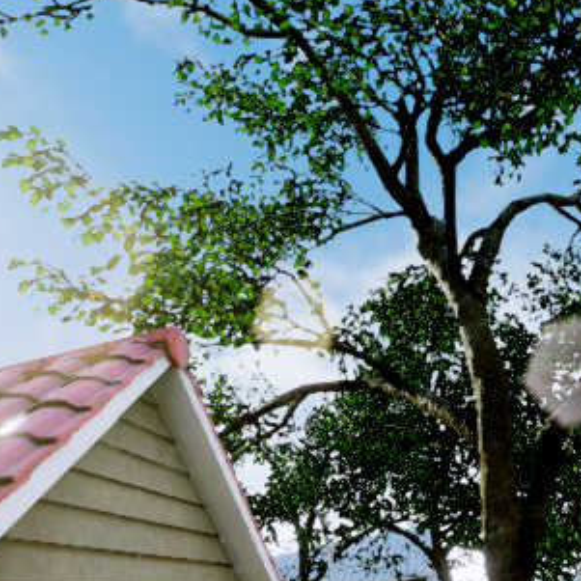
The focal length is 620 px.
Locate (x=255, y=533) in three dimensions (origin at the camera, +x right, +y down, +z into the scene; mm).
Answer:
(-285, 2409, 6104)

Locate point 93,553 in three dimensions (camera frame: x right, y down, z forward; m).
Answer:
(-1.26, 1.78, 4.38)

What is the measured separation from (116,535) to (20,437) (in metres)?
1.20

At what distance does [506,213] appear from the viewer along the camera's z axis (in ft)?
27.7

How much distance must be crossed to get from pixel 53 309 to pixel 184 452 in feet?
7.18

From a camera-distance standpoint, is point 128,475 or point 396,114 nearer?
point 128,475

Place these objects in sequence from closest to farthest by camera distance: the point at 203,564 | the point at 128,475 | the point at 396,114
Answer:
the point at 128,475 → the point at 203,564 → the point at 396,114

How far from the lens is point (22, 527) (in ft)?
12.7

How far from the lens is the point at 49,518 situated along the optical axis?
4.10 metres

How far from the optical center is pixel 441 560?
2169cm

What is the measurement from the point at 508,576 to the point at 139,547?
10.7 feet

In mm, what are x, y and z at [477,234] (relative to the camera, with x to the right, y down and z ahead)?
(2756, -803, 8639)

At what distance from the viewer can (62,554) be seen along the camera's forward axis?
4112 mm

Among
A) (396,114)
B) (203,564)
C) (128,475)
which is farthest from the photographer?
(396,114)

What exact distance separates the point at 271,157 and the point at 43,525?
8577 mm

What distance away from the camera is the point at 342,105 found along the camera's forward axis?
8.74 m

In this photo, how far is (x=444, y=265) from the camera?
7.56m

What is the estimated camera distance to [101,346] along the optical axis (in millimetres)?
5658

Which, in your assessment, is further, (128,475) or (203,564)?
(203,564)

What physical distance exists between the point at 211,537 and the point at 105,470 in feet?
5.50

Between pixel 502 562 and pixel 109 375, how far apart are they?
152 inches

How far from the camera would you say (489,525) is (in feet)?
18.4
